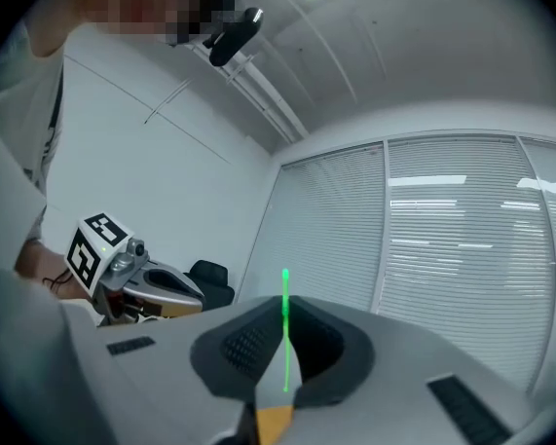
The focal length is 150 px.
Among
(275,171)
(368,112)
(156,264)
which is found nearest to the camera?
(156,264)

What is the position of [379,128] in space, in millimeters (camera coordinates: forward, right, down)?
(897, 792, -748)

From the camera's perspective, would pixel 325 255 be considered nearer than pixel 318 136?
Yes

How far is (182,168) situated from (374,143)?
1543mm

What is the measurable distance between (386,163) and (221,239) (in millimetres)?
1475

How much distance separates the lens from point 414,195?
63.1 centimetres

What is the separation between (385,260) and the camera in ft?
2.108

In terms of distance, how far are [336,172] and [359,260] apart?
0.672m

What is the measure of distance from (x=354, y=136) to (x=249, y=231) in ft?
4.227

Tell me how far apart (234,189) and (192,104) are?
0.960 metres

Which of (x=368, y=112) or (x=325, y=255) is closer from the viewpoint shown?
(x=325, y=255)

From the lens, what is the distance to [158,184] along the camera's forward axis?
972 mm

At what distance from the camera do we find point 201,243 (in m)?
1.221

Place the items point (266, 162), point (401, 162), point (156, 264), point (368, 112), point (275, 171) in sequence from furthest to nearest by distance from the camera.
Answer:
point (266, 162), point (275, 171), point (368, 112), point (401, 162), point (156, 264)

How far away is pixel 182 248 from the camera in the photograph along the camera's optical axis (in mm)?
1110

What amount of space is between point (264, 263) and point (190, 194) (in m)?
0.870

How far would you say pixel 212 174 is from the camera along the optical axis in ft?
4.228

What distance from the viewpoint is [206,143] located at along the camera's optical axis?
1227 millimetres

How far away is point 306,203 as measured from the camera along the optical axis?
1.141 m

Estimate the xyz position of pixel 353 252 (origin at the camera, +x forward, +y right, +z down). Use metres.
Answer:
(0.778, 0.437, 0.174)

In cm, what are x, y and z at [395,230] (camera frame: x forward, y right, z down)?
(65.5, 62.8, 4.1)

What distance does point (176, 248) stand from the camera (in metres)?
1.076

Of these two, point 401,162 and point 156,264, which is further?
point 401,162
